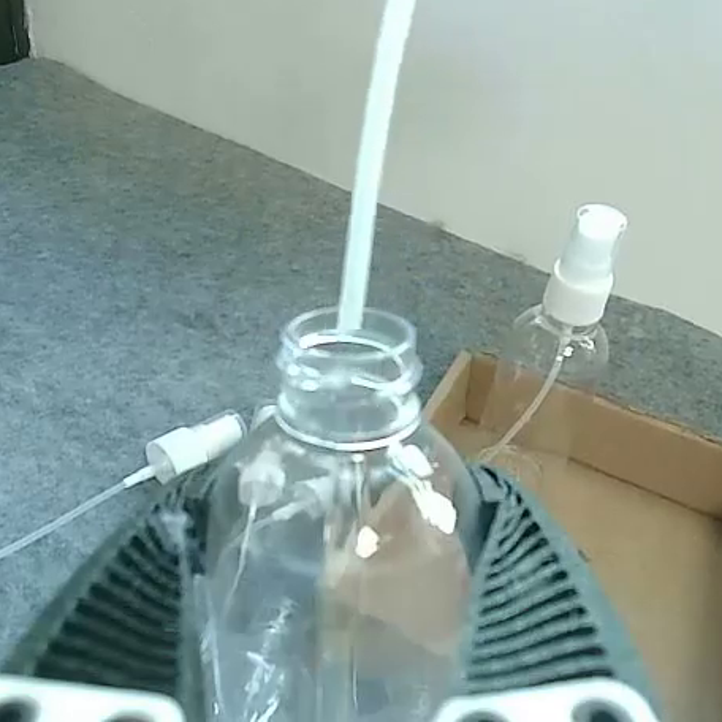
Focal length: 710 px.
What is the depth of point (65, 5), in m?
0.652
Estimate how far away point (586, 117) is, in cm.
44.1
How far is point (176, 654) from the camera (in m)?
0.087
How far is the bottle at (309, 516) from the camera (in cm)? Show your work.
Real span ≈ 3.9 cm
Opposite edges: (209, 516), (477, 516)
Apparent span = 477 − 209 = 268 px
Depth = focal length × real span ÷ apparent span = 710 × 3.9 ÷ 268 = 10.3 cm
